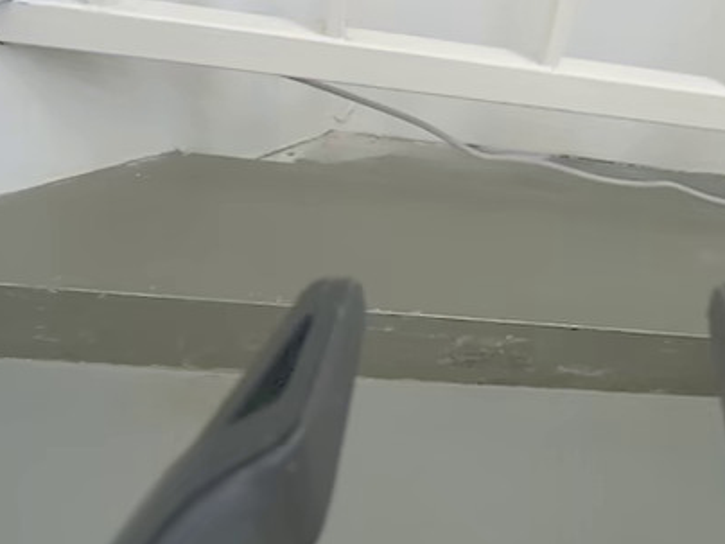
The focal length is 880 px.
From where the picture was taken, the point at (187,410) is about 29.3 inches away.
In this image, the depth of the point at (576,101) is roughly 30.4 inches.
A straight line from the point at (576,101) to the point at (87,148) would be 18.1 inches long.
